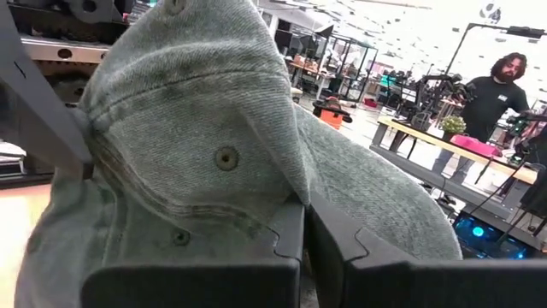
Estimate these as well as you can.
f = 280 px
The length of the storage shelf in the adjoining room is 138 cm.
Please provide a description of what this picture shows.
Dark gripper fingers are positioned at a grey-green fabric hat in the foreground, while a bearded person in dark clothing stands near tables and equipment in a bright workspace.
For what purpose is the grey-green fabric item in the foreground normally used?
Wearing on the head
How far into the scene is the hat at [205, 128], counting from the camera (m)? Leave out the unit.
0.109
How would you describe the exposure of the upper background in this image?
Very bright and overexposed
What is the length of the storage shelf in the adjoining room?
The storage shelf in the adjoining room is 138 cm long.
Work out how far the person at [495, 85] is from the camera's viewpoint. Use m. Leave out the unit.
2.587
